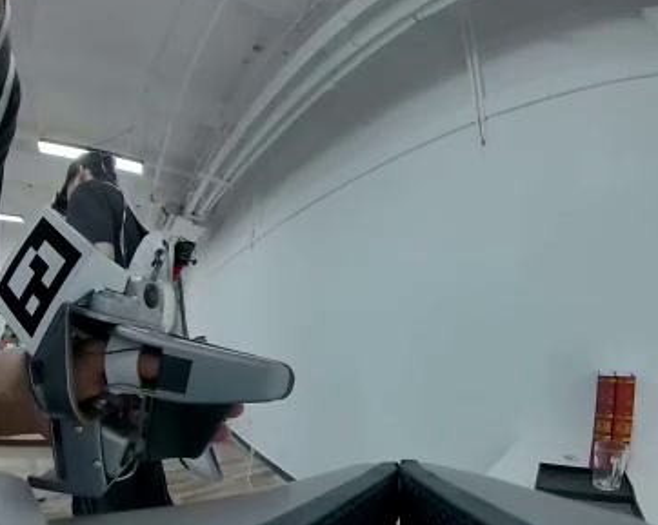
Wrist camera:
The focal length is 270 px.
Question: For this image, determine the depth of the surface at [275, 202]. (in mm) Roughly is fine. Leave out the unit.
Answer: 2700

Question: Which one is less deep in the scene, the cup near [609, 467] or the surface at [517, 464]?
Answer: cup near [609, 467]

Question: Is the distance from the camera to the tray near [577, 482] greater than the distance to the surface at [515, 300]? (Y/N)
Answer: N.

Question: Could you check if the surface at [222, 177] is closer to the camera than 7000 mm? (Y/N)
Answer: Y.

